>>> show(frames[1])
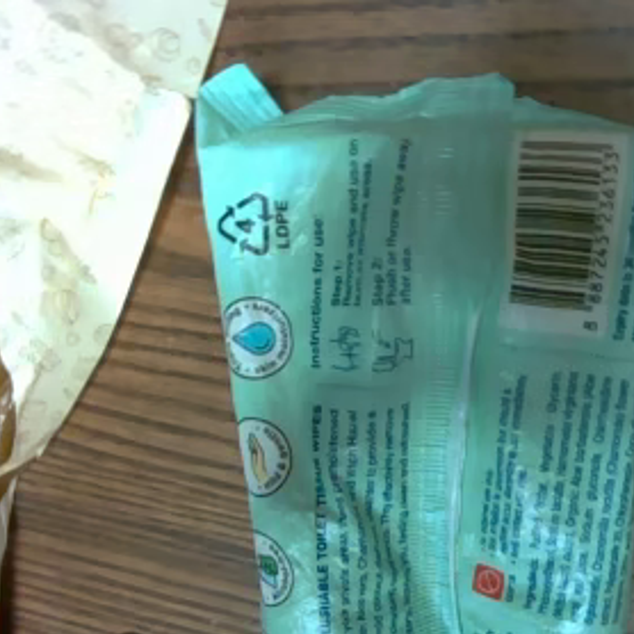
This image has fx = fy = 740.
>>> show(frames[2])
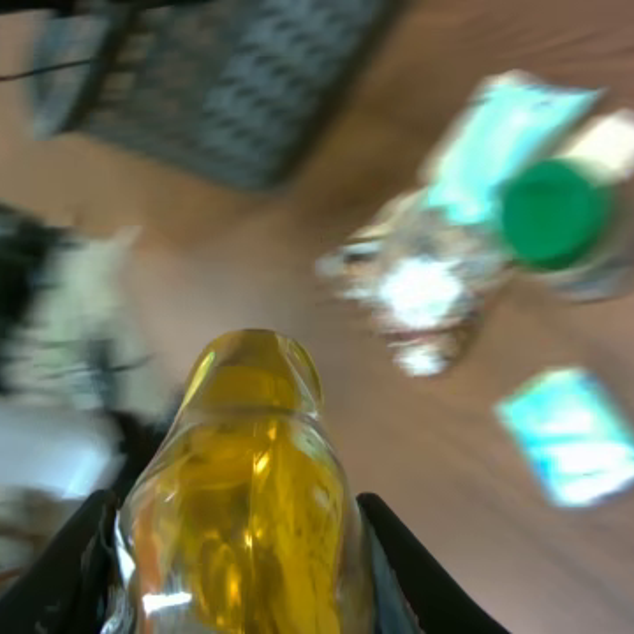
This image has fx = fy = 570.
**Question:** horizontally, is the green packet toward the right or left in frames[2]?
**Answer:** right

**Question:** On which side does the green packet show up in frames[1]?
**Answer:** right

